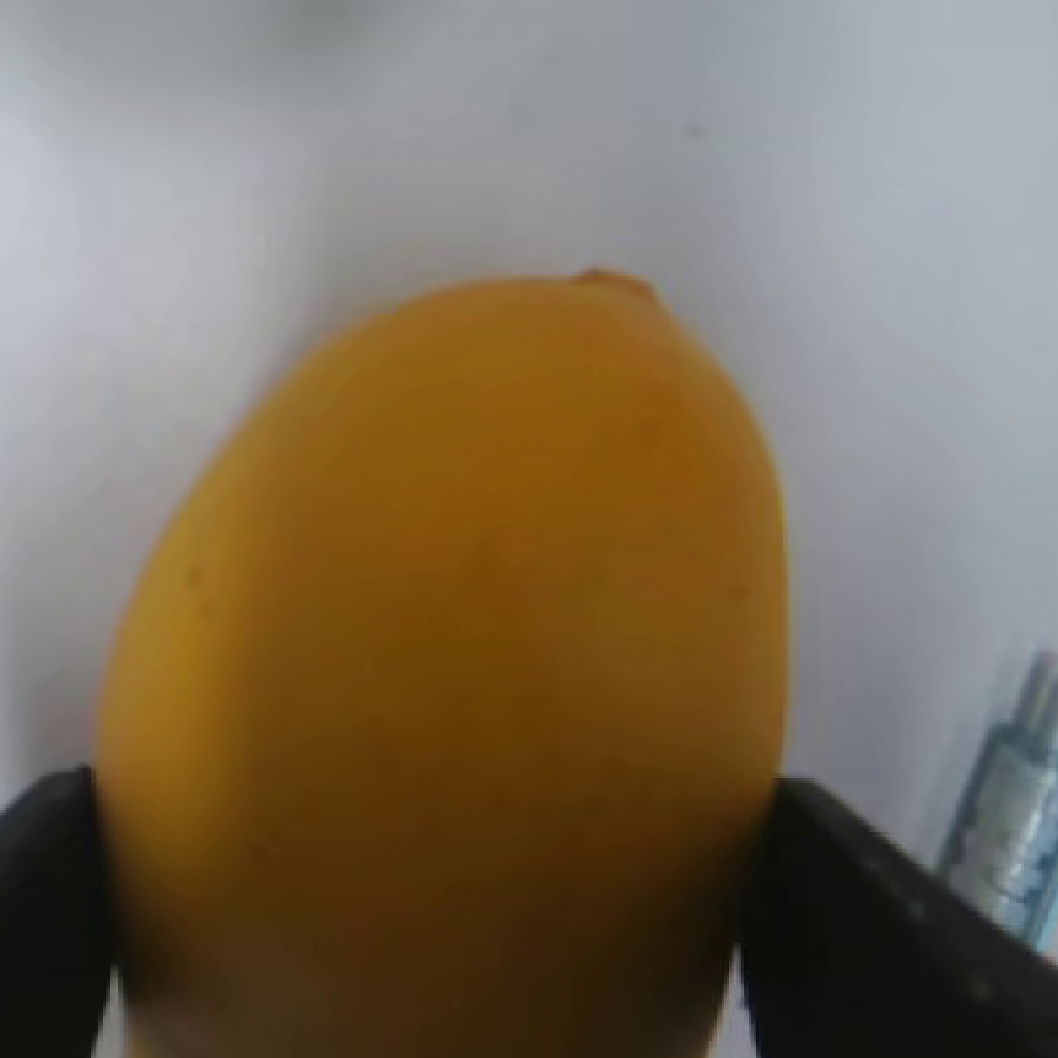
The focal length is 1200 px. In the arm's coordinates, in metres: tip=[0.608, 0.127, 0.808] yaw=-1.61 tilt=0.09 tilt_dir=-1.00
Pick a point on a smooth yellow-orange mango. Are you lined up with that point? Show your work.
Smooth yellow-orange mango: pixel (438, 725)
Going straight down, the gripper lands at: (425, 903)
Gap right in the picture ≈ 0.000 m
Gap up in the picture ≈ 0.026 m
Picture right, in the arm's axes = (cos(yaw), sin(yaw)) = (cos(-1.61), sin(-1.61)) = (-0.039, -0.999)
Picture up, in the arm's axes = (-sin(yaw), cos(yaw)) = (0.999, -0.039)
Move = gap right · picture right + gap up · picture up = 0.000 · (-0.039, -0.999) + 0.026 · (0.999, -0.039) = (0.026, -0.001) m
Goal = tip + move = (0.608, 0.127) + (0.026, -0.001) = (0.634, 0.126) m
Length of the move = √(0.026² + (-0.001)²) = 0.026 m
Lined up (within 0.02 m)? 0.026 ≥ 0.02, so no
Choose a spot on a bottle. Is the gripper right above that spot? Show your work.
Bottle: pixel (1027, 808)
Going straight down, the gripper lands at: (425, 903)
Gap right in the picture ≈ 0.075 m
Gap up in the picture ≈ -0.004 m
Picture right, in the arm's axes = (cos(yaw), sin(yaw)) = (cos(-1.61), sin(-1.61)) = (-0.039, -0.999)
Picture up, in the arm's axes = (-sin(yaw), cos(yaw)) = (0.999, -0.039)
Move = gap right · picture right + gap up · picture up = 0.075 · (-0.039, -0.999) + (-0.004) · (0.999, -0.039) = (-0.007, -0.075) m
Goal = tip + move = (0.608, 0.127) + (-0.007, -0.075) = (0.601, 0.052) m
Length of the move = √((-0.007)² + (-0.075)²) = 0.075 m
Lined up (within 0.02 m)? 0.075 ≥ 0.02, so no
